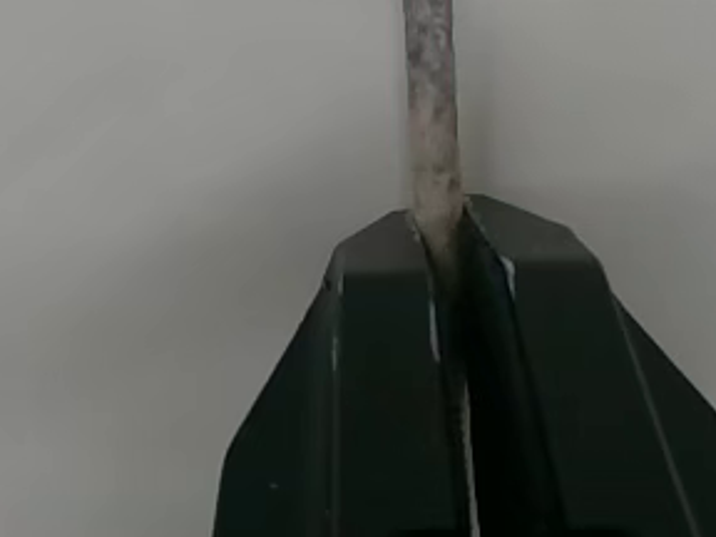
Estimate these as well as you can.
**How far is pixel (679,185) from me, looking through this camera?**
9.7 cm.

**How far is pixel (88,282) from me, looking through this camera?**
9.9 cm.

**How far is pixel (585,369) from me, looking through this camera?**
6.9 cm.

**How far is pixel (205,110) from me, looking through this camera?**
9.8 cm.

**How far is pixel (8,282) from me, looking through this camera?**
9.9 cm.

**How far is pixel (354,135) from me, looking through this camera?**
9.7 cm.

